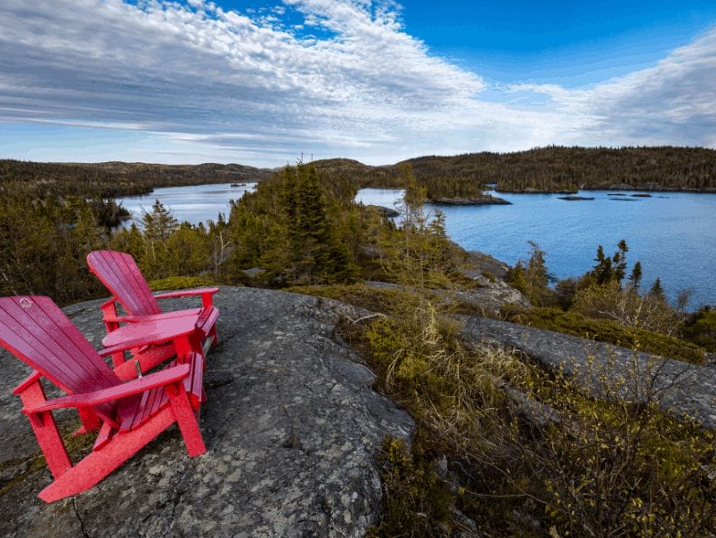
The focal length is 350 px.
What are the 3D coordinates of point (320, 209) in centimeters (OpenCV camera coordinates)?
(-259, -406, 2431)

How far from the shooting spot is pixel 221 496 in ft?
8.99

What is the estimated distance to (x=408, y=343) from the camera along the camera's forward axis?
545 centimetres

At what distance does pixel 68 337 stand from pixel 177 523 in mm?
1822

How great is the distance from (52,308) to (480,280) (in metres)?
28.7

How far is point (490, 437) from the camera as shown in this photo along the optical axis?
3.77 metres

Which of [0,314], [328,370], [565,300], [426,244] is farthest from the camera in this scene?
[565,300]

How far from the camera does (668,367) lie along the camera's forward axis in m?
6.55

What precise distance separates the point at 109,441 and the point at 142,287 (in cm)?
257

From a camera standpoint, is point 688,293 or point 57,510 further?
point 688,293

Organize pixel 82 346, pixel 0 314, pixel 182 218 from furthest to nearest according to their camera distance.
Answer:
pixel 182 218, pixel 82 346, pixel 0 314

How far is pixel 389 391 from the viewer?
459cm

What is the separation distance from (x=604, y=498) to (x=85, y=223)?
35182 mm

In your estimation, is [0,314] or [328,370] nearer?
[0,314]

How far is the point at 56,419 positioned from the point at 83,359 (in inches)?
53.0

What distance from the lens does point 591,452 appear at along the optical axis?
3222 millimetres

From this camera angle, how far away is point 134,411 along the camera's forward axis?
324cm

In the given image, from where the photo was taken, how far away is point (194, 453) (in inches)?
122

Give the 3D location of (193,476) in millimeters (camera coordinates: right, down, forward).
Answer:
(-1352, 1713, 2919)

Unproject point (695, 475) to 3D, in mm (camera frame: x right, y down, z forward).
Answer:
(2355, 1440, 2488)

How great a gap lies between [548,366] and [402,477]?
14.1 ft

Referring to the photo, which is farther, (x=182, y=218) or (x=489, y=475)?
(x=182, y=218)

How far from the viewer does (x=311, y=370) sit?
4.55 m
